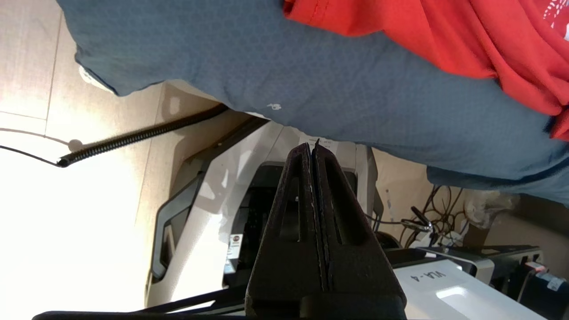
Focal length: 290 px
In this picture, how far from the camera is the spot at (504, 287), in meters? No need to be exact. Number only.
0.52

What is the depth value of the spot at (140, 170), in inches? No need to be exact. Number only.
27

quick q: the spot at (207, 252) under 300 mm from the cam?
Nope

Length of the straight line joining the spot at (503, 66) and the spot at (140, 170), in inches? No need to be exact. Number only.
28

